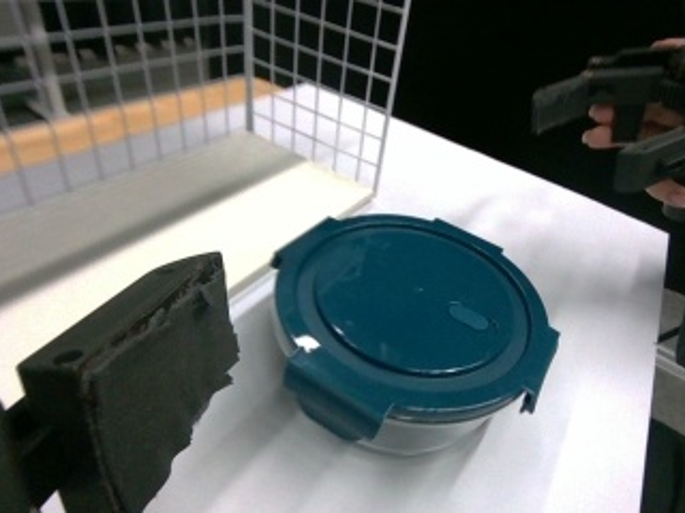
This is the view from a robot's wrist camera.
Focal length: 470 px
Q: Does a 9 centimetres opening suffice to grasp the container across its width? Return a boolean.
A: False
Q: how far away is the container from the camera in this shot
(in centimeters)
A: 23.6
